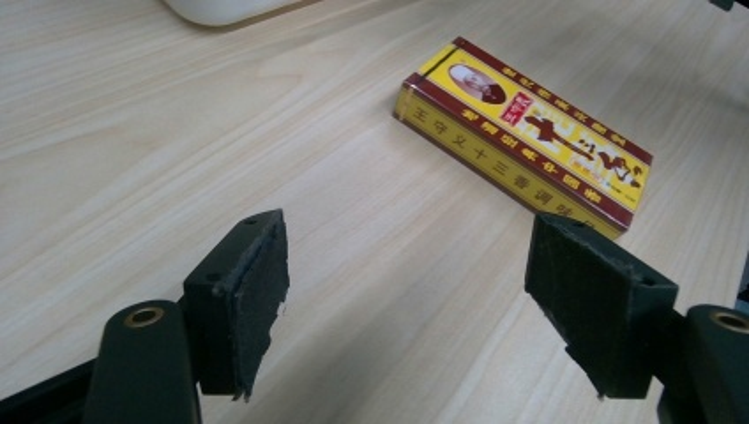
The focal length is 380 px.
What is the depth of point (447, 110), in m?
0.18
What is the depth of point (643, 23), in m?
0.33
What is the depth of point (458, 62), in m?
0.20
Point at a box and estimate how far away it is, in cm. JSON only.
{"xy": [532, 143], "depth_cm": 17.9}
